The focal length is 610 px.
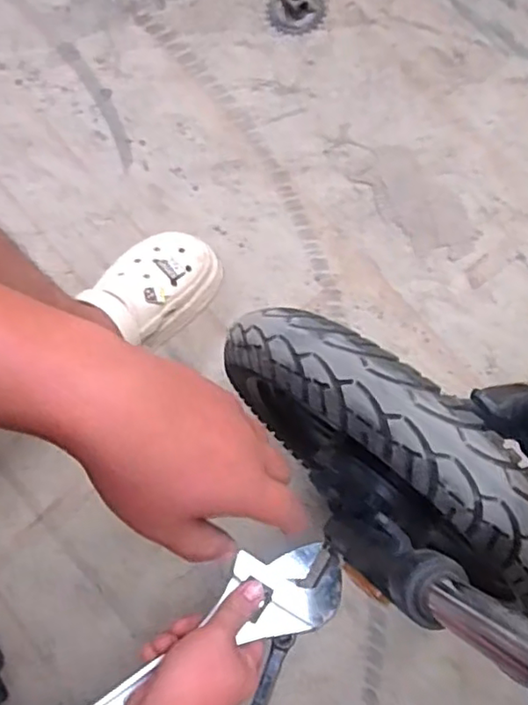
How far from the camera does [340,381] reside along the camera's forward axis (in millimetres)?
393

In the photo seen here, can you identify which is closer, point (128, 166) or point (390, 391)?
point (390, 391)

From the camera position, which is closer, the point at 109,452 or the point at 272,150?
the point at 109,452

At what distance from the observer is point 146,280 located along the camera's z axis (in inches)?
30.28

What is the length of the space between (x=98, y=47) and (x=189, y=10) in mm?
142

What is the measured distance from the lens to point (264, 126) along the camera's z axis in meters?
0.906

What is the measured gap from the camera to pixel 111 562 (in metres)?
0.731

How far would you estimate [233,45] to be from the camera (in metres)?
0.947

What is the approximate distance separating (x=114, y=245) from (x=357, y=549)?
58.9 cm

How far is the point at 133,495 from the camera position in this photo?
0.950ft

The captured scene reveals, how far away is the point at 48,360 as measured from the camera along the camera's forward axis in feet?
0.874

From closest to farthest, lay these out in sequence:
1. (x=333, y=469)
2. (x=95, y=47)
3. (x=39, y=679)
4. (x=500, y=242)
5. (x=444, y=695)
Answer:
(x=333, y=469) < (x=444, y=695) < (x=39, y=679) < (x=500, y=242) < (x=95, y=47)

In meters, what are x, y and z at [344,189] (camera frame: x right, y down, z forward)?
(0.115, -0.221, 0.869)

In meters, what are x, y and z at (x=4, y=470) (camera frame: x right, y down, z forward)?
(-0.320, 0.150, 0.770)

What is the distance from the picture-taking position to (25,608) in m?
0.735

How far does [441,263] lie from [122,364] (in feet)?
2.063

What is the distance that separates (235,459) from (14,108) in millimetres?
808

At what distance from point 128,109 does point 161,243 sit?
0.239 meters

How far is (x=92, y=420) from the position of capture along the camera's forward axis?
0.271 m

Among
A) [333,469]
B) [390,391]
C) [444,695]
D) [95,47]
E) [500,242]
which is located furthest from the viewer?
[95,47]

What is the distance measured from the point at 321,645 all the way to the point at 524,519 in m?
0.425

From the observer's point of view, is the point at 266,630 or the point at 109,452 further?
the point at 266,630

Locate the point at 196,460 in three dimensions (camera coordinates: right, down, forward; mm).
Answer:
(-32, 54, 296)
